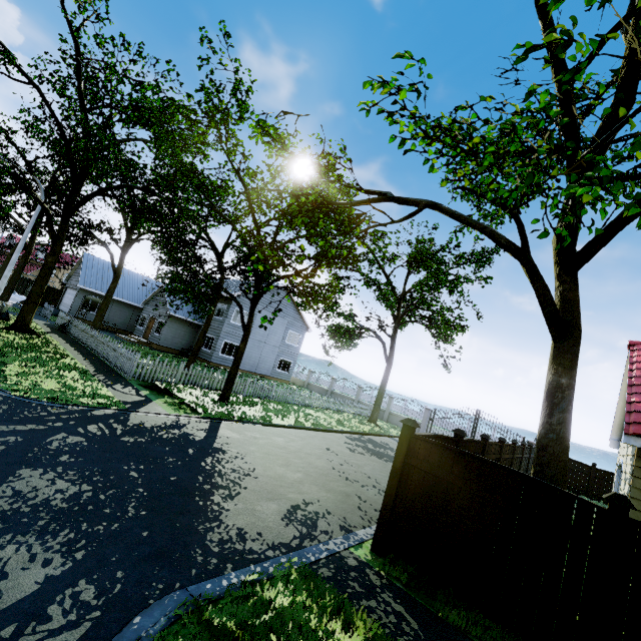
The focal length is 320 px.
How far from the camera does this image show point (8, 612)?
9.02ft

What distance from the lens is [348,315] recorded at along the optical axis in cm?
2992

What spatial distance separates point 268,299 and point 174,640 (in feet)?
94.4

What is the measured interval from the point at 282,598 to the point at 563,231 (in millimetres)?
5750

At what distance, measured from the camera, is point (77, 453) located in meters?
5.88

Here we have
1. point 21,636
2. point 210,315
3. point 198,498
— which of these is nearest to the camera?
point 21,636

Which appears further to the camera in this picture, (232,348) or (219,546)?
(232,348)

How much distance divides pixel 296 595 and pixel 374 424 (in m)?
20.7

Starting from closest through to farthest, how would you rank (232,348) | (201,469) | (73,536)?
(73,536)
(201,469)
(232,348)

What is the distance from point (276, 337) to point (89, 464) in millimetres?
26774

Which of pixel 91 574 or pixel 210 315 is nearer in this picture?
pixel 91 574

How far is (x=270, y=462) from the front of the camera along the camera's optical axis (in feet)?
28.6

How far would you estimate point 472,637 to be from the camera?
4219mm

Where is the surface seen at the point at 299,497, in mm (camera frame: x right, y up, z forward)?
(-450, -3876, 7027)

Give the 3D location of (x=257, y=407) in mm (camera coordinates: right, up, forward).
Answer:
(-2940, -4069, 15055)

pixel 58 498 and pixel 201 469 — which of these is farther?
pixel 201 469

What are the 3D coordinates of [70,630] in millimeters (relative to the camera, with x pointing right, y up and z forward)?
(-2153, -2671, 2762)

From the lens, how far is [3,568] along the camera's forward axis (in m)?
3.14

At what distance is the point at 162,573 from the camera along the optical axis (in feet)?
12.2

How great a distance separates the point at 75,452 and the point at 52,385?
4393 mm

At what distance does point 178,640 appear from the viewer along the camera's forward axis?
114 inches

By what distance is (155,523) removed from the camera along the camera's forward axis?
15.0 ft

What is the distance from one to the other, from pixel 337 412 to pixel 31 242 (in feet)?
92.4
